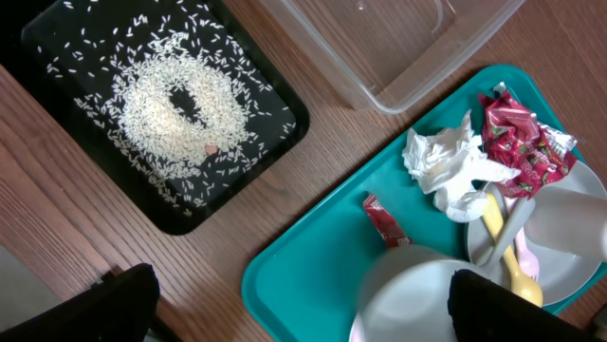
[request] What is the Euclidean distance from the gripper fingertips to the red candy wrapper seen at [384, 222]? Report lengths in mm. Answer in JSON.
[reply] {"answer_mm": 267}
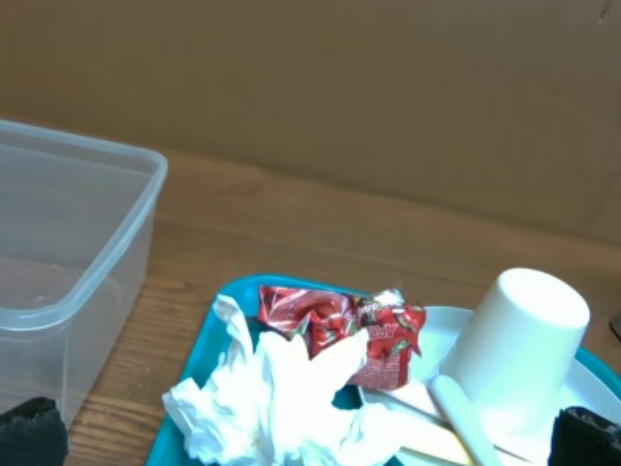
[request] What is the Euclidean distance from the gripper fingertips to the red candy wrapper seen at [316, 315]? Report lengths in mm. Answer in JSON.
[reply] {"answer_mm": 243}
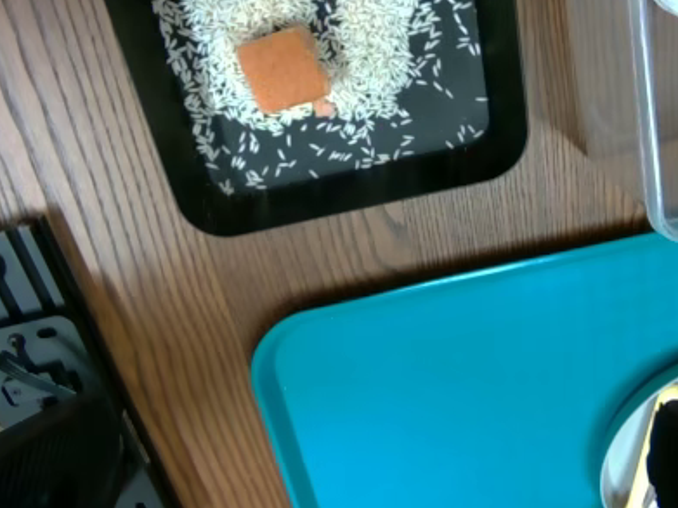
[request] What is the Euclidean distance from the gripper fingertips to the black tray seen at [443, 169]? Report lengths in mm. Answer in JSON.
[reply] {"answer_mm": 245}
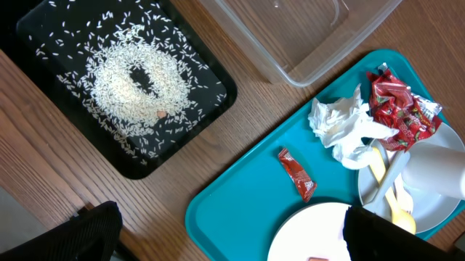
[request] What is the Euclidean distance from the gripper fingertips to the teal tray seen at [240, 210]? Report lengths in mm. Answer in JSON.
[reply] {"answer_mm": 277}
